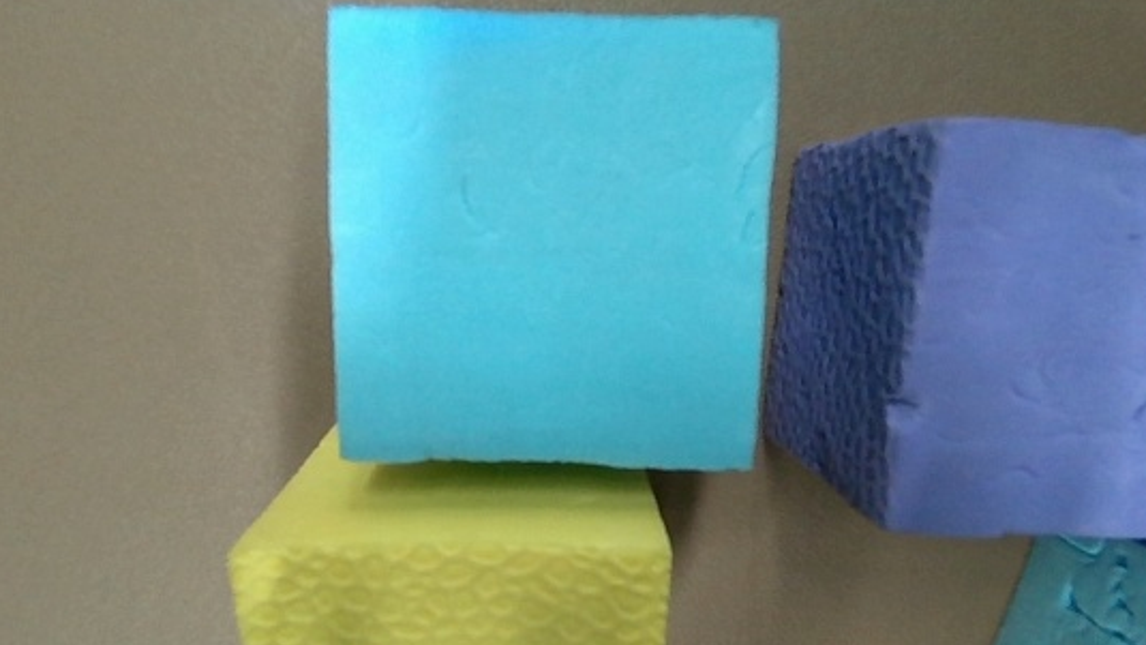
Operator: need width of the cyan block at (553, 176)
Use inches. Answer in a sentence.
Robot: To fit around the cyan block at (553, 176), the fingers should spread 2.3 inches.
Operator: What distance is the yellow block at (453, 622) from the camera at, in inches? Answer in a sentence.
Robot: The z-distance from the camera to the yellow block at (453, 622) is 4.4 inches.
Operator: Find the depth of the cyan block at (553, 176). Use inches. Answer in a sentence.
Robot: The distance from the camera to the cyan block at (553, 176) is 4.3 inches.
